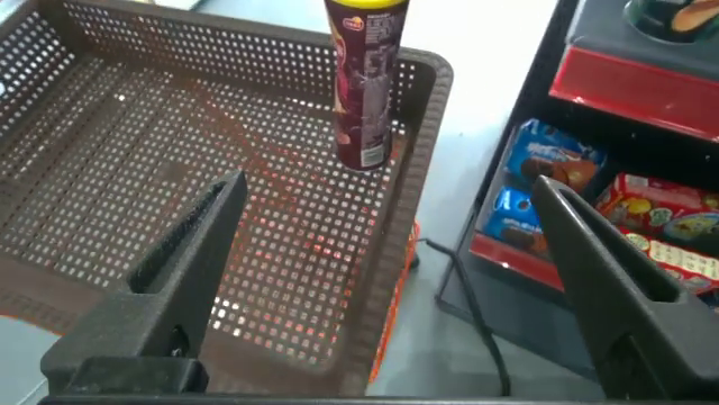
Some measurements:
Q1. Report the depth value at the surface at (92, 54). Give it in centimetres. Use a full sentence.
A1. The camera sees the surface at (92, 54) at a depth of 51.7 cm.

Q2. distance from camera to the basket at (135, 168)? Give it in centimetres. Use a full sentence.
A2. The basket at (135, 168) has a depth from the camera of 43.2 cm.

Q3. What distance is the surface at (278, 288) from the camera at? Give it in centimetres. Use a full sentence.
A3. The camera is separated from the surface at (278, 288) by 35.6 cm.

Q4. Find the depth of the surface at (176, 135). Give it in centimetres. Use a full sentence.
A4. The picture puts the surface at (176, 135) at a depth of 45.1 cm.

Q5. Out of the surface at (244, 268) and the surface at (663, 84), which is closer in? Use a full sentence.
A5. The surface at (244, 268) and the surface at (663, 84) differ in depth, and the closer of them is the surface at (663, 84).

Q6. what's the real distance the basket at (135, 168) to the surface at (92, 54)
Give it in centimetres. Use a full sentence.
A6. Taking depth into account, the basket at (135, 168) and the surface at (92, 54) are 22.2 cm apart.

